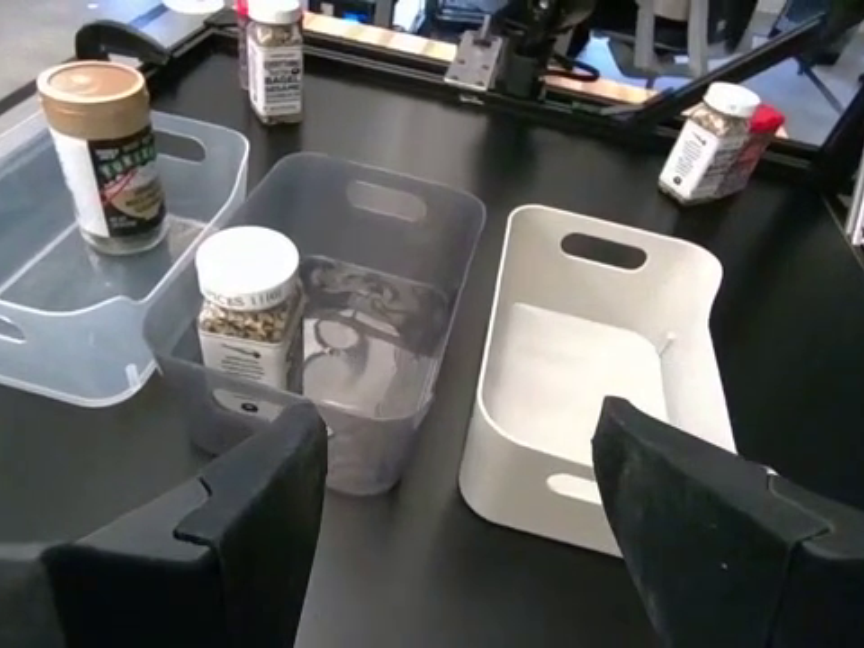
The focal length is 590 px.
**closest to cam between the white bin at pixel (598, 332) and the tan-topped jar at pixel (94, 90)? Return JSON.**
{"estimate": "tan-topped jar"}

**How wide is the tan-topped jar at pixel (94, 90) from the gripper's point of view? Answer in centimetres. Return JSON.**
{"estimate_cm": 5.9}

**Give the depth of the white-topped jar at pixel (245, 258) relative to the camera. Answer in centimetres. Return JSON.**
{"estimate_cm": 26.8}

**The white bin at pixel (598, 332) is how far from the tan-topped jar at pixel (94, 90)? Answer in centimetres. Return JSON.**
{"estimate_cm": 37.6}

